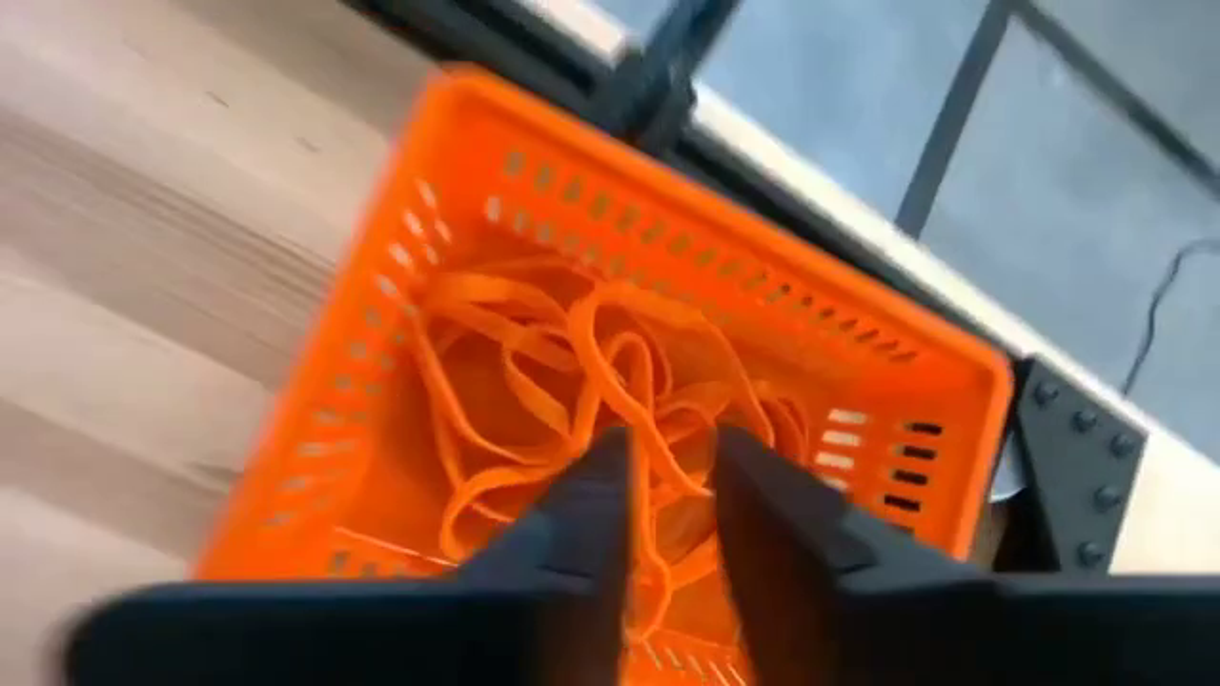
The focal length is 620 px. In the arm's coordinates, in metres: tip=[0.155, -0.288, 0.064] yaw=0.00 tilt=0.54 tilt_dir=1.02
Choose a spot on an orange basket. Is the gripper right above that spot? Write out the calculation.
Orange basket: at (509, 181)
Where the gripper would land: (583, 431)
Offset right in the image ~ -0.027 m
Offset up in the image ~ 0.059 m
Image right, in the arm's axes = (cos(yaw), sin(yaw)) = (cos(0.00), sin(0.00)) = (1.000, 0.000)
Image up, in the arm's axes = (-sin(yaw), cos(yaw)) = (0.000, 1.000)
Move = offset right * image right + offset up * image up = -0.027 * (1.000, 0.000) + 0.059 * (0.000, 1.000) = (-0.027, 0.059) m
Goal = tip + move = (0.155, -0.288) + (-0.027, 0.059) = (0.128, -0.229) m
Distance to move = sqrt((-0.027)**2 + 0.059**2) = 0.065 m
Lined up (within 0.02 m)? 0.065 >= 0.02, so no
